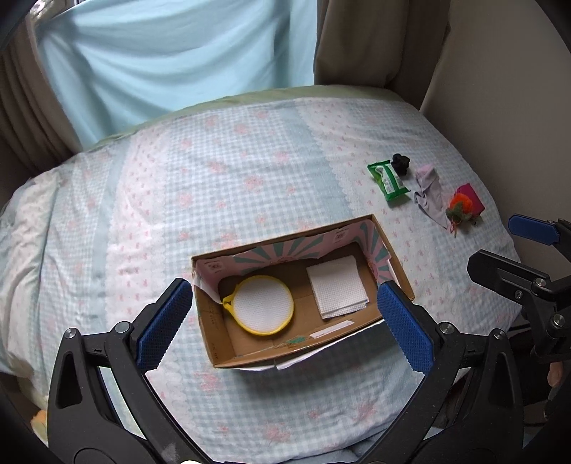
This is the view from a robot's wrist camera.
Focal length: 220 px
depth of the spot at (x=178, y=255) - 42.3 centimeters
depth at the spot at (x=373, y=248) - 38.1 centimeters
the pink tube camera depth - Pink tube not found
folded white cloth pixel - (x=337, y=291)
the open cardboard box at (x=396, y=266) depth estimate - 32.2 centimeters
